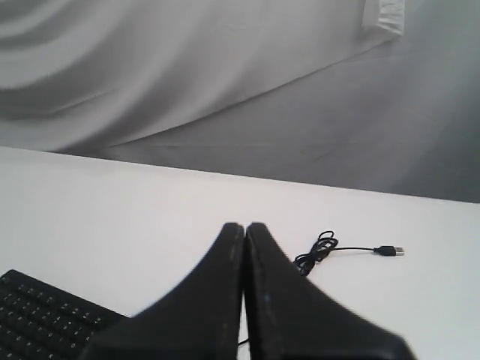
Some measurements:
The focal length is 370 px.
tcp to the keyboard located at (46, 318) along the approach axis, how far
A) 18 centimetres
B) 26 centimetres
B) 26 centimetres
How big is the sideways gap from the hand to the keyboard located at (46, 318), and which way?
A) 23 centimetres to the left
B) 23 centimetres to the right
A) 23 centimetres to the left
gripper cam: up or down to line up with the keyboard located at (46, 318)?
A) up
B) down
B) down
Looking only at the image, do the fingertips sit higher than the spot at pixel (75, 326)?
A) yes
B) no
A) yes
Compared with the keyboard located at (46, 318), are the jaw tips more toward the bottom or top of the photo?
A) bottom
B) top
B) top
